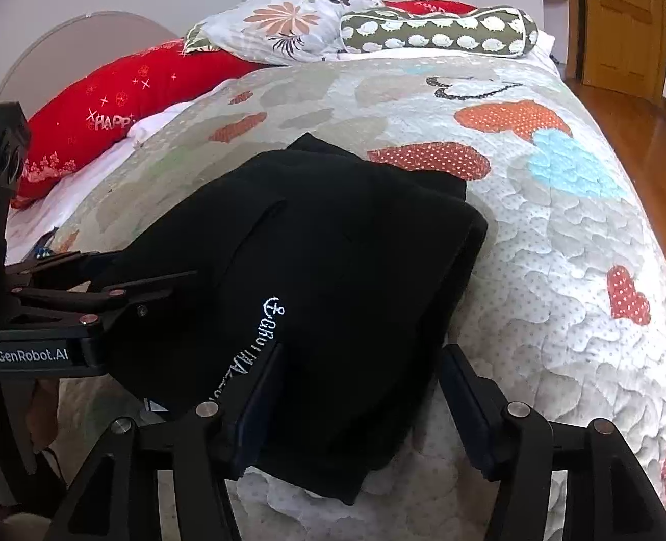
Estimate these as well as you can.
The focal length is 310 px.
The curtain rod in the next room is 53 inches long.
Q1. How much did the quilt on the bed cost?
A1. Can't tell from the photo

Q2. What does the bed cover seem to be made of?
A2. Quilted fabric

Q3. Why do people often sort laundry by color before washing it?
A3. Sorting helps keep dye from dark clothes from staining lighter ones.

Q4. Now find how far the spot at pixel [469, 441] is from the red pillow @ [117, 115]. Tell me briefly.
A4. Best guess: 37.2 inches.

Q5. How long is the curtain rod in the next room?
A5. The curtain rod is 53 inches long.

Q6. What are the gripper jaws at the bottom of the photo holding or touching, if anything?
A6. The jaws are open around a folded black cloth, and the left one seems to be touching it.

